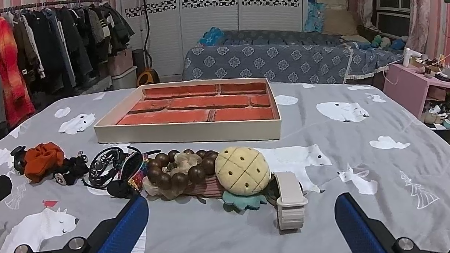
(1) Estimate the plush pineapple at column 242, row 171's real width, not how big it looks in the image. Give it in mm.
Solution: About 59 mm, judging by the image.
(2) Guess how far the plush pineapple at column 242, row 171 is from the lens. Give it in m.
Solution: It's 0.234 m away.
